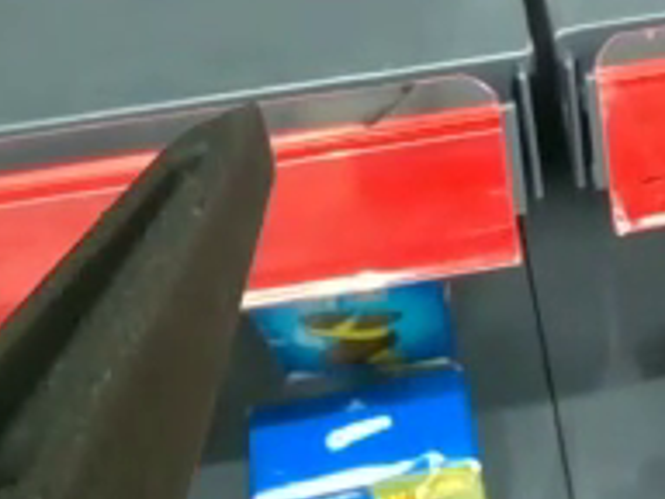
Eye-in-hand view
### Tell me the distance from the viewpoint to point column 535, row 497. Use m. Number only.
0.574

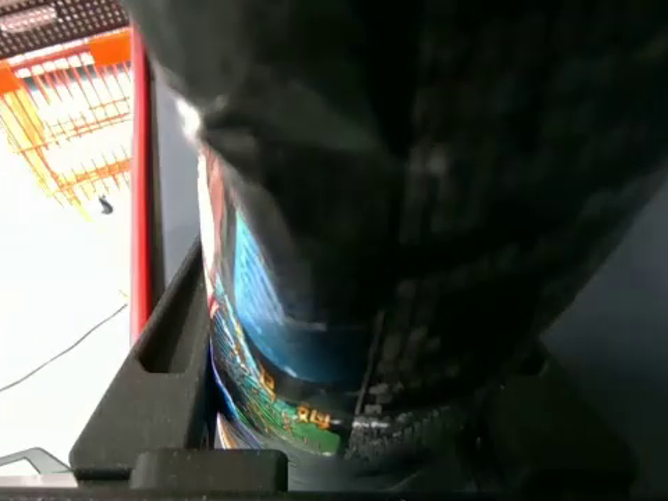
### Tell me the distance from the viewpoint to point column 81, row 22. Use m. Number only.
0.592

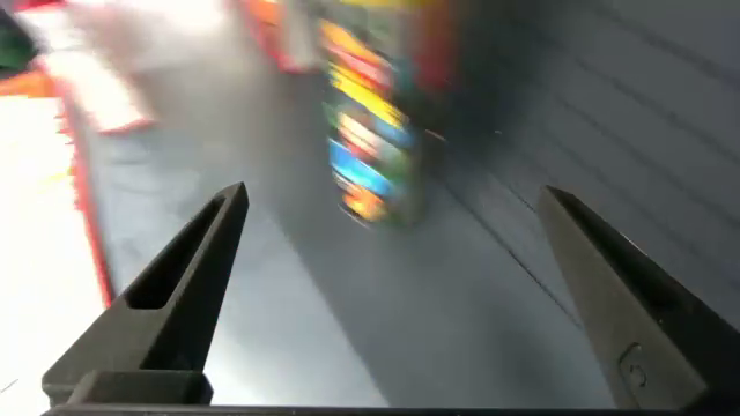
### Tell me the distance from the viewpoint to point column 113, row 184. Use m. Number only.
0.342

